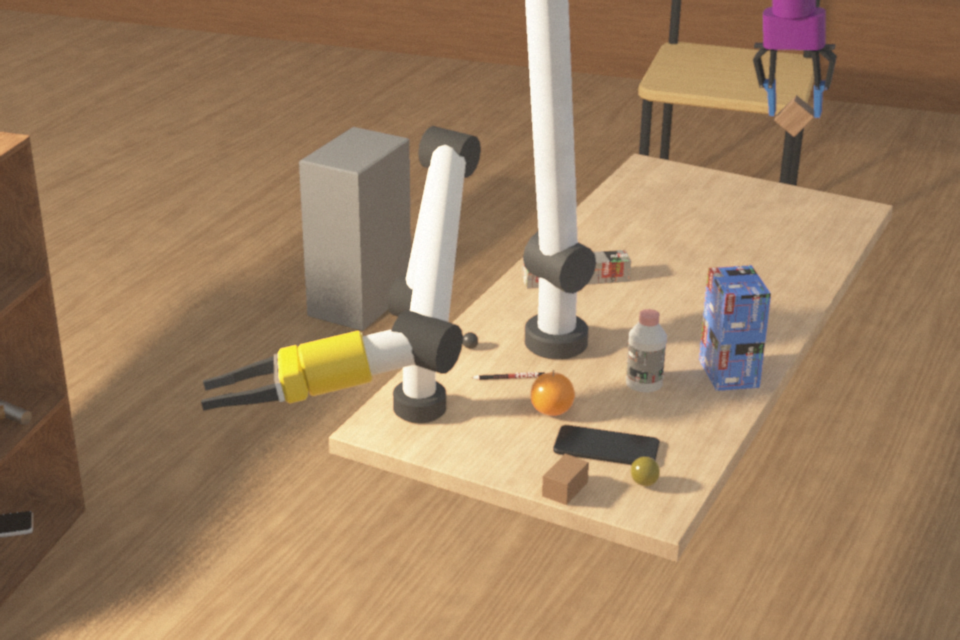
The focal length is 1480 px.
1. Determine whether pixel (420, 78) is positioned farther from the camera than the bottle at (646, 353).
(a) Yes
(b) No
a
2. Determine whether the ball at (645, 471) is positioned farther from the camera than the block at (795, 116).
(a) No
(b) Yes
a
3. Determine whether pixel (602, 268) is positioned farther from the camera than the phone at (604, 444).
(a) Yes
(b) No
a
